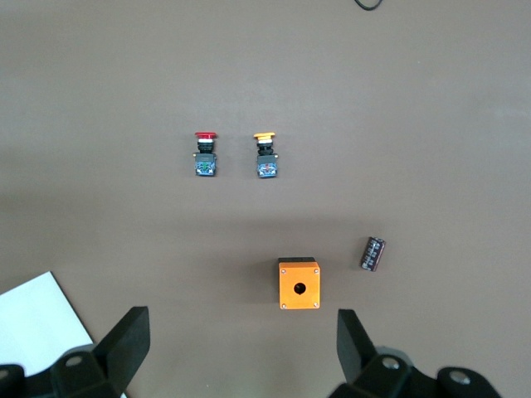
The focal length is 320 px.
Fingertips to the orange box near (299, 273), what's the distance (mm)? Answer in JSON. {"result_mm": 422}
